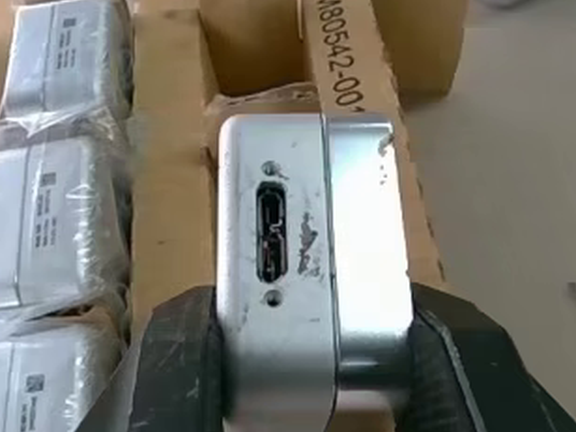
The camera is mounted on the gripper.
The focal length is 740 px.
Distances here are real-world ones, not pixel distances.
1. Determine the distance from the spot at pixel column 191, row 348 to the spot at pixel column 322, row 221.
approx. 2.3 cm
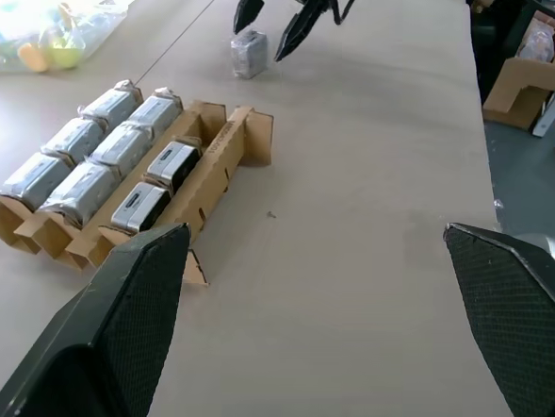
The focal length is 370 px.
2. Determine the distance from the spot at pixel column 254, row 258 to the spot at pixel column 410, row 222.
approx. 12.4 cm
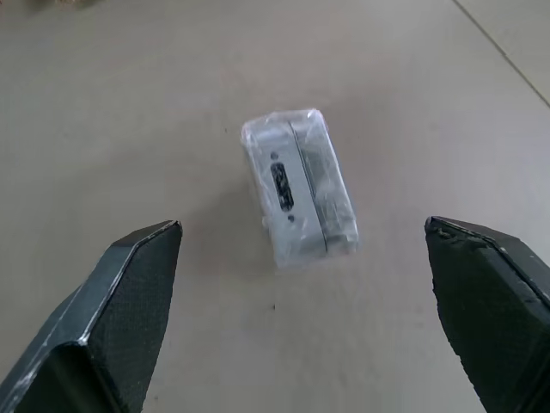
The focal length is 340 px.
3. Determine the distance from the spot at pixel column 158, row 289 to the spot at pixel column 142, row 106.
approx. 9.0 cm
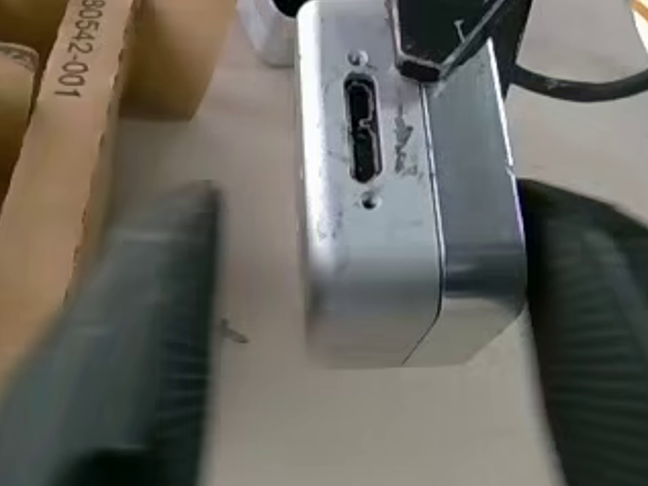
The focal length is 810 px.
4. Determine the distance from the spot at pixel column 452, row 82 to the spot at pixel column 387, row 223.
approx. 2.0 cm
